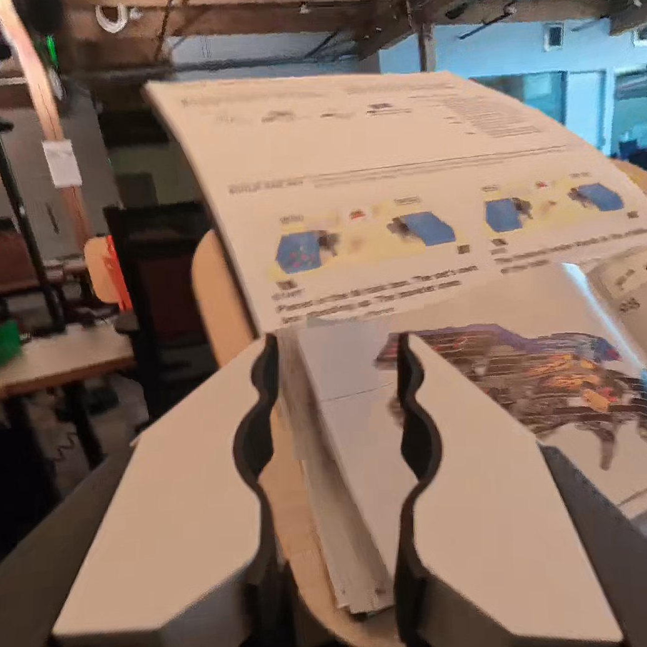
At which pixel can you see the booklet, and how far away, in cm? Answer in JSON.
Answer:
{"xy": [518, 378], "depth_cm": 21.7}

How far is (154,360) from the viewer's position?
1.296m

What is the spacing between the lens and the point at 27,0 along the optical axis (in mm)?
5407

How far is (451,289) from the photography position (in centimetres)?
27.9

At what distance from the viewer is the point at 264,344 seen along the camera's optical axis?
12.7cm

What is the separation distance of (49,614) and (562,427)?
0.194m

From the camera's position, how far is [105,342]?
1.719 metres

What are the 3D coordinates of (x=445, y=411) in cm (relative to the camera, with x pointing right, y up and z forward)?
(2.5, -1.9, 9.9)

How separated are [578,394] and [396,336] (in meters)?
0.083

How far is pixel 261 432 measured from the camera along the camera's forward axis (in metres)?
0.103

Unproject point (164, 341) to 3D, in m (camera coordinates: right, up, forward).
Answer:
(-0.394, -0.072, 1.281)

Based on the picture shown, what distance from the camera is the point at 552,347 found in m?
0.228

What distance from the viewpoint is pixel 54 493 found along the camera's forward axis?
5.967 ft
